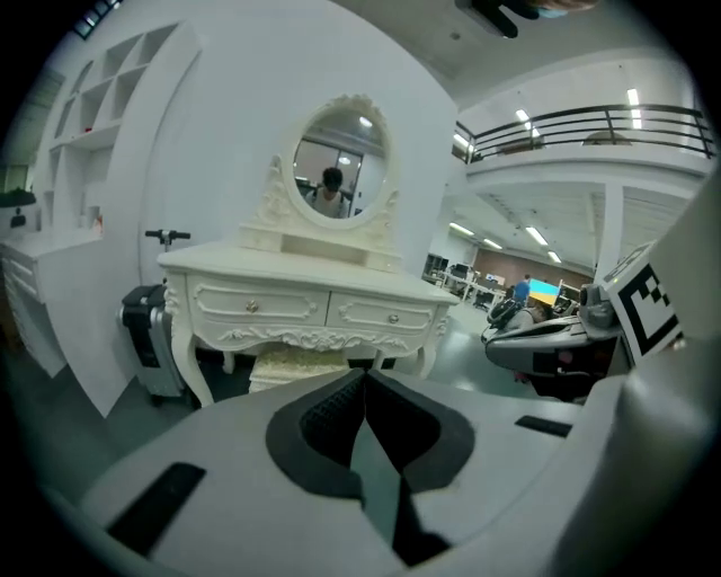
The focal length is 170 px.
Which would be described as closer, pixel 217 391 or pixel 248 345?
pixel 248 345

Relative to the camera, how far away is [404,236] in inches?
35.08

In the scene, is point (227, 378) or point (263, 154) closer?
point (263, 154)

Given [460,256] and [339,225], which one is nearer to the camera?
[339,225]

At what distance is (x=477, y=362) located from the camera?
5.246 ft

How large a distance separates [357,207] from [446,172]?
0.63 m

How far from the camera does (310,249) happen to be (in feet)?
2.27

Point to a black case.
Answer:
(145, 335)

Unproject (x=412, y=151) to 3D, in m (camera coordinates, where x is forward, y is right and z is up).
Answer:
(0.743, 0.266, 0.726)

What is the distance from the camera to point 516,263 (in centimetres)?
434.5

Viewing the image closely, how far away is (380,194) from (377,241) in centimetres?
23.4

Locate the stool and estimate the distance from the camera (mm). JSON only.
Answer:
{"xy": [299, 364], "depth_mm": 543}

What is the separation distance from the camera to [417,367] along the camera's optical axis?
0.70 m

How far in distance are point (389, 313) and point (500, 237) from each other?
5876mm

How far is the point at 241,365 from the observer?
2.847 feet

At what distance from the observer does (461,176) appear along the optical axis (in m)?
2.52

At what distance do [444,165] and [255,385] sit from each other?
56.16 inches

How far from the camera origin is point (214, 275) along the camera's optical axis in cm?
32.5

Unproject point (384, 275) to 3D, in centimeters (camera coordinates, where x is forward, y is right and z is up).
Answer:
(68.6, 9.0, 5.1)

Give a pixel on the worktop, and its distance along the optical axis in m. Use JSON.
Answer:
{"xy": [303, 277], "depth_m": 0.406}

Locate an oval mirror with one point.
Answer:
[337,157]
